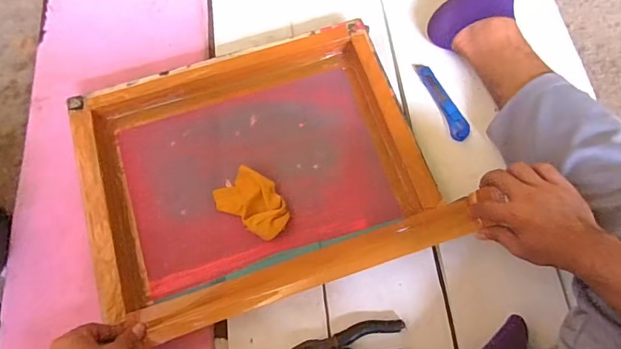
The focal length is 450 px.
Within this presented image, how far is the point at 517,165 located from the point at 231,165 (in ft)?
1.306

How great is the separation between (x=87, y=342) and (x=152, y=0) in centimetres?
54.6

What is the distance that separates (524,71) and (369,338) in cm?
43.8

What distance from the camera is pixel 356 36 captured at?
2.241 feet

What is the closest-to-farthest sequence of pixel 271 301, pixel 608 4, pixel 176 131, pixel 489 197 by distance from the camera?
1. pixel 489 197
2. pixel 271 301
3. pixel 176 131
4. pixel 608 4

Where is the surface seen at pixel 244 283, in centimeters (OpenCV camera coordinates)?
(-8.9, 14.7, 62.1)

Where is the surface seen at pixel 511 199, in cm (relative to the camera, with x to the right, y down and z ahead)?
(23.7, 2.9, 52.1)

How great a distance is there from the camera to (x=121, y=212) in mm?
647

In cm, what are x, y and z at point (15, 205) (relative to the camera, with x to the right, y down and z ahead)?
(-40.7, 4.2, 64.1)

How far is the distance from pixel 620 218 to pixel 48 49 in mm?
830

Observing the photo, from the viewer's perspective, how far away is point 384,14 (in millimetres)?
734

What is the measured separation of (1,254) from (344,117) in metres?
0.507

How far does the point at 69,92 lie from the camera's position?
69.2 cm

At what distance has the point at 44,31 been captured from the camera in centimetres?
73.4

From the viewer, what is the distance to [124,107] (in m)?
0.661

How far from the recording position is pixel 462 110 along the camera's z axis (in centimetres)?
68.1

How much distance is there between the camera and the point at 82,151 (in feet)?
2.083

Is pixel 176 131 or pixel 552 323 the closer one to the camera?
pixel 552 323

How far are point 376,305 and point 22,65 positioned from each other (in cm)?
67.8

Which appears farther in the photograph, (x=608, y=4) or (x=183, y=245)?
(x=608, y=4)

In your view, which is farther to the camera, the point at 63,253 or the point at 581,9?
the point at 581,9

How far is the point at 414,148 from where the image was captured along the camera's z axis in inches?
25.05

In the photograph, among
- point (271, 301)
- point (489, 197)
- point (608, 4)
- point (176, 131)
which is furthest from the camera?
point (608, 4)
